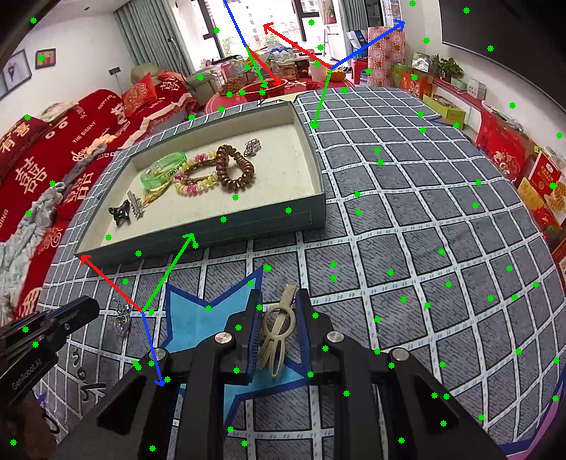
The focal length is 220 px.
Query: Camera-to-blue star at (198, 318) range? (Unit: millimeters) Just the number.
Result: 145
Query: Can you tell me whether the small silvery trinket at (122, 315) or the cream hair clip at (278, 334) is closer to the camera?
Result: cream hair clip
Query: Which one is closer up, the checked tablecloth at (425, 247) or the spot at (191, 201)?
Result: checked tablecloth at (425, 247)
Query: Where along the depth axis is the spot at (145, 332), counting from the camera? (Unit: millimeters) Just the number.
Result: 144
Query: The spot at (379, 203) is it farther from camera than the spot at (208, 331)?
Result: Yes
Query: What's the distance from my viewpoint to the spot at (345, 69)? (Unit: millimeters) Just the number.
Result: 2409
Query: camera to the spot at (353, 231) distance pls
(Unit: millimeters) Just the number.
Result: 161
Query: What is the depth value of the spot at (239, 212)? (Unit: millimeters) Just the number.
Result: 147
